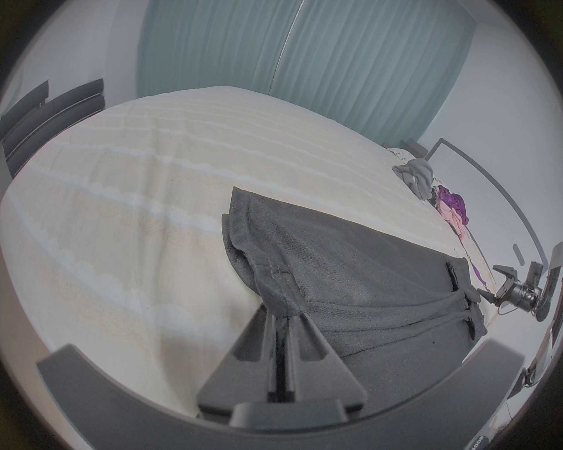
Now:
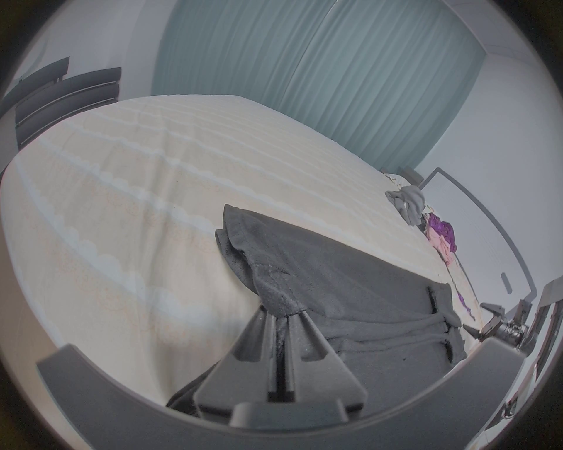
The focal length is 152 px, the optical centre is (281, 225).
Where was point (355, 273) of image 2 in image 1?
[378, 257]
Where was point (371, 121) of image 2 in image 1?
[367, 96]
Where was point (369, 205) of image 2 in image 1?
[379, 182]
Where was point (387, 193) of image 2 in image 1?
[394, 168]
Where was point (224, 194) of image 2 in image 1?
[226, 185]
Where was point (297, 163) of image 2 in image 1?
[300, 144]
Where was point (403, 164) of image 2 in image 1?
[406, 137]
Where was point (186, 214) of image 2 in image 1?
[186, 214]
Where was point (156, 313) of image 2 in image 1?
[168, 334]
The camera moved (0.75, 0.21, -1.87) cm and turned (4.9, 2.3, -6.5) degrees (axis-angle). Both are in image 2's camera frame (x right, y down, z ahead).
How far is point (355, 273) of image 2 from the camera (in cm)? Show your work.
Same point in image 1: (378, 257)
Lens distortion: too large to triangulate
Depth: about 17.3 cm
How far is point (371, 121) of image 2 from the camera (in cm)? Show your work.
Same point in image 1: (367, 96)
Lens distortion: too large to triangulate
Depth: about 119.5 cm
